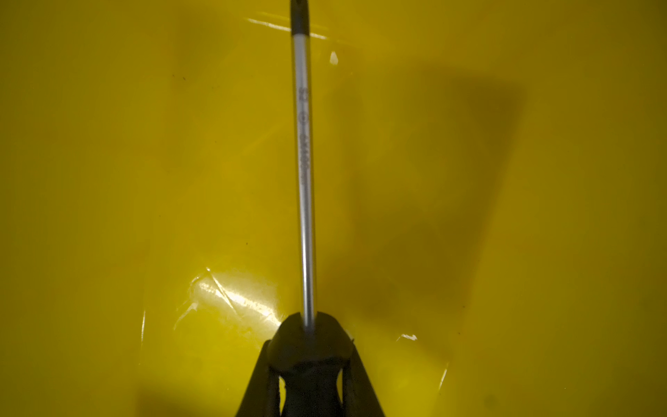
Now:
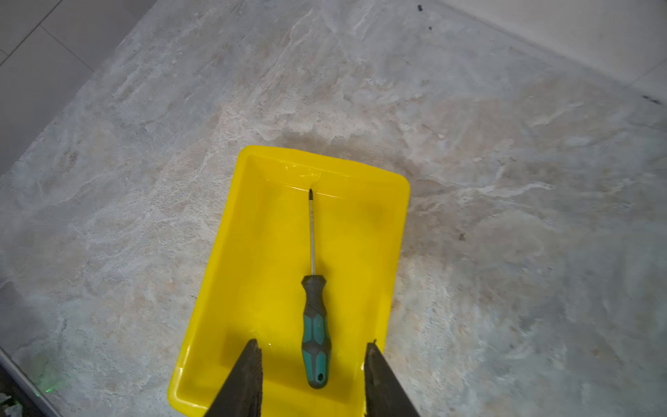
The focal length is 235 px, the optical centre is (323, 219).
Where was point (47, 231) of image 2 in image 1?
out of view
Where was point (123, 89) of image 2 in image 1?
out of view
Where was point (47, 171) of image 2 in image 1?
out of view
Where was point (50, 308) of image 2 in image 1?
out of view
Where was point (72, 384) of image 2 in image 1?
out of view
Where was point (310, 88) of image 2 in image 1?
out of view
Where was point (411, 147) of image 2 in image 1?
out of view
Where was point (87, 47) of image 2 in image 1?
out of view
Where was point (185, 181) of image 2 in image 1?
out of view
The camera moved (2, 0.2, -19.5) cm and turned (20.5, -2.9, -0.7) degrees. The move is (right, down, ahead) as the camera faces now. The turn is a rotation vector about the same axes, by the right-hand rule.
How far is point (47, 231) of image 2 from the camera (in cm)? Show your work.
Same point in image 1: out of view, so can't triangulate
Estimated depth ≈ 33.1 cm
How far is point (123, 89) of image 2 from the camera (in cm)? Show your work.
Same point in image 1: out of view, so can't triangulate
Estimated depth ≈ 37.2 cm
